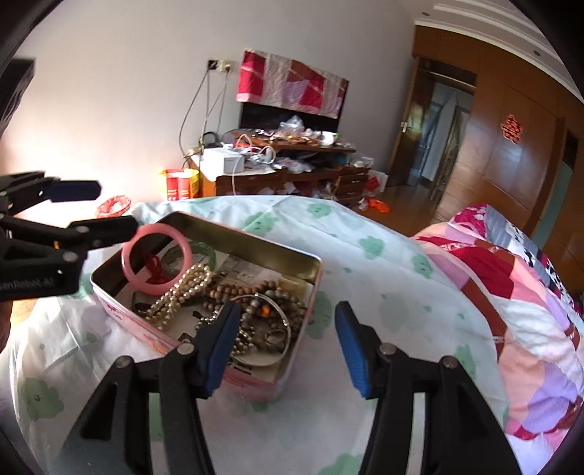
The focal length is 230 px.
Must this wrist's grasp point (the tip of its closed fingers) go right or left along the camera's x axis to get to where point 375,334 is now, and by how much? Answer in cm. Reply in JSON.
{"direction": "right", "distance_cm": 3.7}

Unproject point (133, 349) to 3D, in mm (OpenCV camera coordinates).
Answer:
(-136, 90, 153)

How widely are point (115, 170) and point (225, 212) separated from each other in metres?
1.22

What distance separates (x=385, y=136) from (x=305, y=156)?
5.069 feet

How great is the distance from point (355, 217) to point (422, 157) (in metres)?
4.17

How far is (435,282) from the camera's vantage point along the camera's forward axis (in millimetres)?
290

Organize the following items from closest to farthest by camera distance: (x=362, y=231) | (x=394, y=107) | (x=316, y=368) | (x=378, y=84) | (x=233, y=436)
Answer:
(x=233, y=436) < (x=316, y=368) < (x=362, y=231) < (x=378, y=84) < (x=394, y=107)

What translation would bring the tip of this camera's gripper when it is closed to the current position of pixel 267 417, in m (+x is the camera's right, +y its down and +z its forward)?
(-0.014, 0.092, 0.007)

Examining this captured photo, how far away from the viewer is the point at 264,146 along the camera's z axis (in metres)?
1.16

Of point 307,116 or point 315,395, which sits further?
point 307,116

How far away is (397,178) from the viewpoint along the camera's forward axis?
3.00 meters

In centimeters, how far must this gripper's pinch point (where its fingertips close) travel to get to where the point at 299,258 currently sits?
11.7

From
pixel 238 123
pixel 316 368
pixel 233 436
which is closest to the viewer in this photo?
pixel 233 436

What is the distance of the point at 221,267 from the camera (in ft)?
0.85

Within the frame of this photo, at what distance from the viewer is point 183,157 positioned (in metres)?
1.25

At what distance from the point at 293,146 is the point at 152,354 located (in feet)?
4.10

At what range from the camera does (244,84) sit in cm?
102.6

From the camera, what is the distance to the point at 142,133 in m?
0.99

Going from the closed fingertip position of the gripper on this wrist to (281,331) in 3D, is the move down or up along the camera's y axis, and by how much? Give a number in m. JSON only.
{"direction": "down", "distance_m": 0.040}

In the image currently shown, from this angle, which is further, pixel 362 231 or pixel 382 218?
pixel 382 218

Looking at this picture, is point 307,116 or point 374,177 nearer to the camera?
point 307,116

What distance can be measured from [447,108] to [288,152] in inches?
158.41

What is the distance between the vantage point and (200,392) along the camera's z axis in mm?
60

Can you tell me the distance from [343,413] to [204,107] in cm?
150.7

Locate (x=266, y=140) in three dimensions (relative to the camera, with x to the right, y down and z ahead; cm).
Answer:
(-11.0, -63.3, 119.4)

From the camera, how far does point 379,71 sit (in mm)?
1621

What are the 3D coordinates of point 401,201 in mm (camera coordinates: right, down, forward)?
(1543, -632, 2637)
